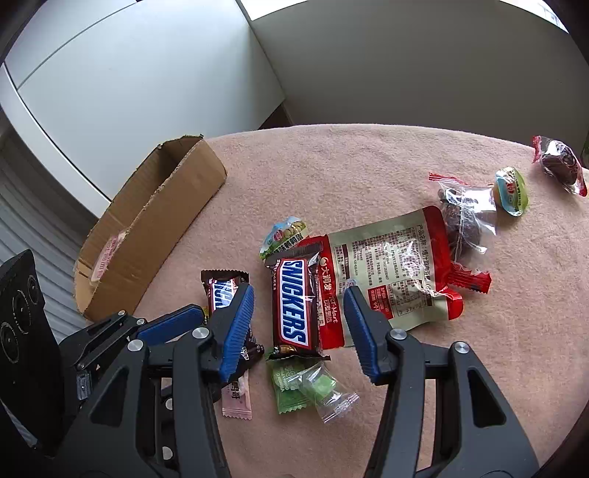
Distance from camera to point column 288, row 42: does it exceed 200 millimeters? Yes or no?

Yes.

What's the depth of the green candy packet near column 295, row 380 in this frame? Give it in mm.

114

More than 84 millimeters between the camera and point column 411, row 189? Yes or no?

Yes.

